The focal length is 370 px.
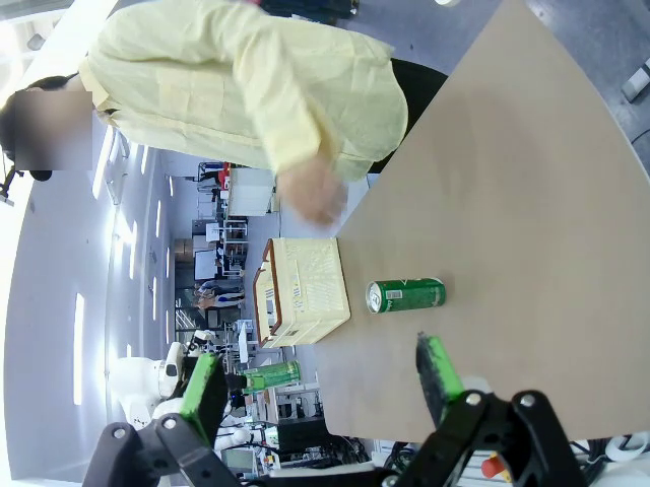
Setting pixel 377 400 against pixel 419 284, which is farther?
pixel 377 400

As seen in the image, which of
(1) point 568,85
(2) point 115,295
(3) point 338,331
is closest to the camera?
(1) point 568,85

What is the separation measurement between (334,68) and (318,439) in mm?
3174

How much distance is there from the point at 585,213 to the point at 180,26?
2.255 feet

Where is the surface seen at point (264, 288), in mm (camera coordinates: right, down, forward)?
(-205, 132, 1208)

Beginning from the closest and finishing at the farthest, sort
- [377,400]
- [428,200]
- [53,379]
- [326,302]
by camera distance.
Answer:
1. [428,200]
2. [377,400]
3. [326,302]
4. [53,379]

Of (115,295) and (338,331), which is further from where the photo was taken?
(115,295)

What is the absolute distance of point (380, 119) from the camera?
0.77 m

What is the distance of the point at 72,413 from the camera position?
2.64 m

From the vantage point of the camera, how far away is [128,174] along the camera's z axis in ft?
14.92

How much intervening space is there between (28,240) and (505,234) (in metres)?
3.39

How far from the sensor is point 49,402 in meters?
2.32

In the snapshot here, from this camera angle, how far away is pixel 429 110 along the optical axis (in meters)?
0.63

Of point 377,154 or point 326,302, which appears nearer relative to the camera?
point 377,154

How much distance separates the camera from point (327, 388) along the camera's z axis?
1177 mm

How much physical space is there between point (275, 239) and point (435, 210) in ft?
1.65

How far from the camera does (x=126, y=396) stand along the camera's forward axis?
0.64 metres

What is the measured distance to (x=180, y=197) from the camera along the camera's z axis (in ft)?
16.62

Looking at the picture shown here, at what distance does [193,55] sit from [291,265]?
60.5 cm

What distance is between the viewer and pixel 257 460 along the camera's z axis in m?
3.25

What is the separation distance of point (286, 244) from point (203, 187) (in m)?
4.58

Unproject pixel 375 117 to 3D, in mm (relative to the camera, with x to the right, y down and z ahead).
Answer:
(107, -287, 757)

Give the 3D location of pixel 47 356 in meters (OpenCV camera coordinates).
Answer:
(-2.459, 0.950, 2.461)
